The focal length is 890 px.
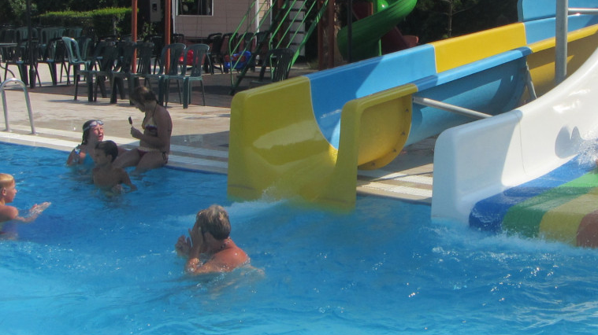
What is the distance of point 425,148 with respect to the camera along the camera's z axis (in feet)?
31.5

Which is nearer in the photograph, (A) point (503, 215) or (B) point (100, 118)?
(A) point (503, 215)

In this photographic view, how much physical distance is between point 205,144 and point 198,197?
6.56 feet

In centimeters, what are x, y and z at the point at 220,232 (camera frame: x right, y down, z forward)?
(-47, 39, 555)

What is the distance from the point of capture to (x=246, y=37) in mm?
16666

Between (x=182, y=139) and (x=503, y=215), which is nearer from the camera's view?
(x=503, y=215)

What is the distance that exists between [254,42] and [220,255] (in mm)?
9229

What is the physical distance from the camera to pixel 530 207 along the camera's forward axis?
593cm

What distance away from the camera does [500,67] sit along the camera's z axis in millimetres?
8647

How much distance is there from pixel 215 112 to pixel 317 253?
630cm

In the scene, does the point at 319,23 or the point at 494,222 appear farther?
the point at 319,23

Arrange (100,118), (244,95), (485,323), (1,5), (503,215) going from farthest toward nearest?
(1,5)
(100,118)
(244,95)
(503,215)
(485,323)

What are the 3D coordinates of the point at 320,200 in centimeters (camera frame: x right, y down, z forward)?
(17, 26, 709)

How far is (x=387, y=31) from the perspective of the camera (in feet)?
48.2

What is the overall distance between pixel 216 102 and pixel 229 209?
6.05 metres

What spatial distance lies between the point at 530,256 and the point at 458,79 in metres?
2.73

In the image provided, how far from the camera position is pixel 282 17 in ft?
45.8

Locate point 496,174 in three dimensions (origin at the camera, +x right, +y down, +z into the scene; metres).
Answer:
(1.47, 0.05, 6.54)

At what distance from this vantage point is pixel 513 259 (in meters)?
5.66

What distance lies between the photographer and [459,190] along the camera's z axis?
626cm

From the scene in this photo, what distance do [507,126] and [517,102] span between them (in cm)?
267

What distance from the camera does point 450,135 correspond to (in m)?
6.22

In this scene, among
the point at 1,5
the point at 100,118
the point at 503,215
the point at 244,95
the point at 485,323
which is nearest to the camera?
the point at 485,323
